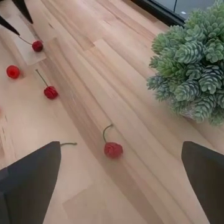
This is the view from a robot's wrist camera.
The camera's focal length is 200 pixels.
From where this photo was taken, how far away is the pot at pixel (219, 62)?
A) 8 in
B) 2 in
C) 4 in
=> A
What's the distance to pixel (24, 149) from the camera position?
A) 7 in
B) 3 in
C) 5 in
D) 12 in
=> D
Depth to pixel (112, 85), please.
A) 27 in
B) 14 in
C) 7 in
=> B
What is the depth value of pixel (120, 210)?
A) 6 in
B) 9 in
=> B
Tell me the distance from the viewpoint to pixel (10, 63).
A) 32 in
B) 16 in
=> B
